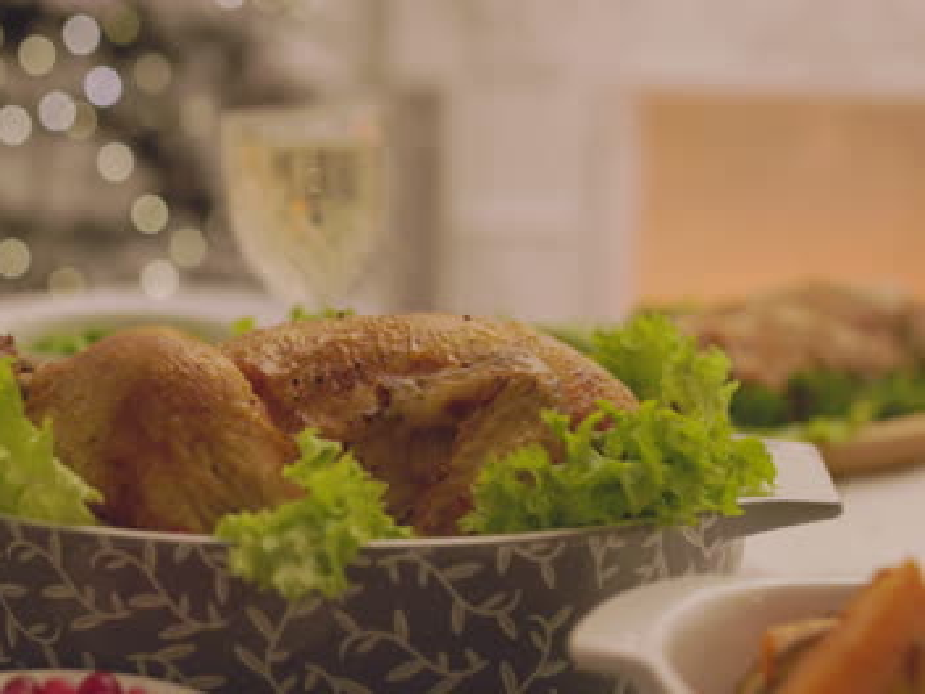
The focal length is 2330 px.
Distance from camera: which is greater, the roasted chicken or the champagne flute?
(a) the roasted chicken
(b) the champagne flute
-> b
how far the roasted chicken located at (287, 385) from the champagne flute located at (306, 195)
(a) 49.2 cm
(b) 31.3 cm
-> a
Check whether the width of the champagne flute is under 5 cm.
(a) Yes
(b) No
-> b
